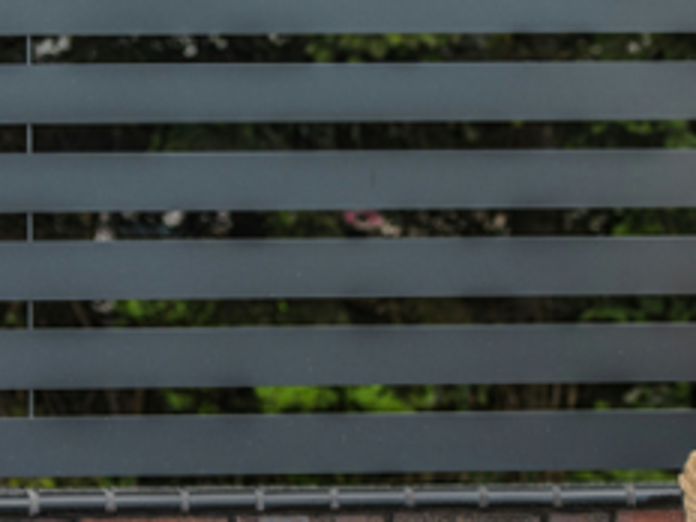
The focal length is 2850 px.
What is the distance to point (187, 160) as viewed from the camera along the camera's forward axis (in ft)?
22.5

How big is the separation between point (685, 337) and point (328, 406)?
0.99 metres

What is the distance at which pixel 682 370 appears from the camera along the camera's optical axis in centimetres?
697

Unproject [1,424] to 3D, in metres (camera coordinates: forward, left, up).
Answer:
(6.88, 0.84, -0.39)

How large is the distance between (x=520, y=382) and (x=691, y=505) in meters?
0.65

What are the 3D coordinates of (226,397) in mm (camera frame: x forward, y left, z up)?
(7718, 329, -370)

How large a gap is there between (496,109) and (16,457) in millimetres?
1431

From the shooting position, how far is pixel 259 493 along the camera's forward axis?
6.84m

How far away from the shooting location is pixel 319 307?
7.54 meters

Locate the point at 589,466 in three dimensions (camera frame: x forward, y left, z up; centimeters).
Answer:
(692, -59, -50)

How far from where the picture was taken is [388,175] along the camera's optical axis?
22.6 ft

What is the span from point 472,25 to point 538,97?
0.24 meters

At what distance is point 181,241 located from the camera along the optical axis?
6912 millimetres

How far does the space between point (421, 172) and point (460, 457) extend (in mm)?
702

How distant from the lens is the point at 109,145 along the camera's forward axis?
757 cm

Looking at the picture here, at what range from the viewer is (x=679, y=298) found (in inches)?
296

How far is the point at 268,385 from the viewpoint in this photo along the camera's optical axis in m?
6.91

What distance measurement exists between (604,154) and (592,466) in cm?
76
